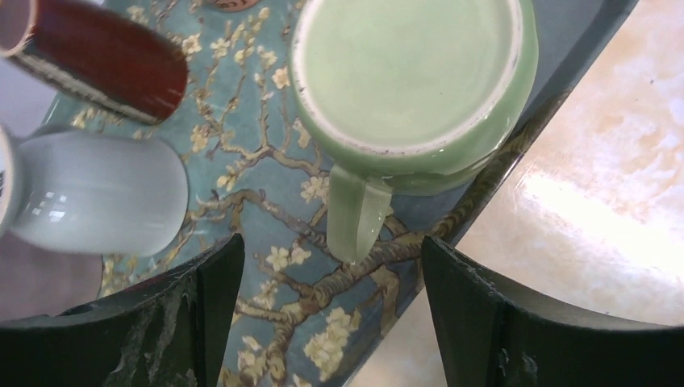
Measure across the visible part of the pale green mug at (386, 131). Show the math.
Real size ≈ 6.6 cm
Opposite edges: (308, 131), (511, 131)
Apparent size = 511 - 308 = 203 px
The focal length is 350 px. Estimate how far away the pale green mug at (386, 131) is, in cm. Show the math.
Distance from the camera = focal length * real size / apparent size = 350 * 6.6 / 203 = 11.4 cm
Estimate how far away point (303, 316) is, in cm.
20.9
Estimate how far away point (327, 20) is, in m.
0.118
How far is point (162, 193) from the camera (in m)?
0.225
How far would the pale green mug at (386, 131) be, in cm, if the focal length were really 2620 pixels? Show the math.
Distance from the camera = focal length * real size / apparent size = 2620 * 6.6 / 203 = 85.2 cm
